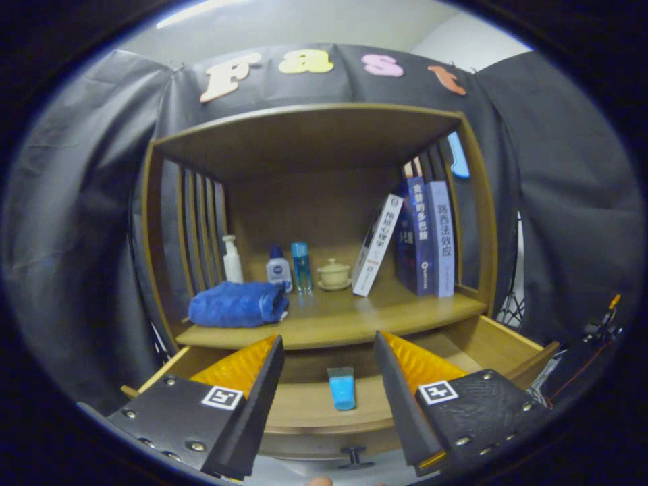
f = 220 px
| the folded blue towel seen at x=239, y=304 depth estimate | 33 cm |
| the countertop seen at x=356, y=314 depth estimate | 36 cm |
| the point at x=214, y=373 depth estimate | 8 cm |
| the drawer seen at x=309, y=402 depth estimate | 25 cm |
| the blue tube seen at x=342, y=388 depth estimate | 25 cm |
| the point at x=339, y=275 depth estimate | 52 cm |
